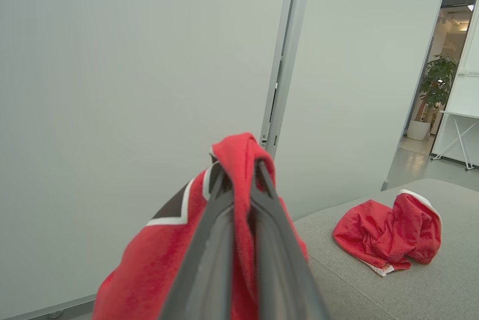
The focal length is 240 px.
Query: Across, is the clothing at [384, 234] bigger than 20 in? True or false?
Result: False
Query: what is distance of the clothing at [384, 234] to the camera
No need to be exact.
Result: Roughly 47 cm from the viewpoint.
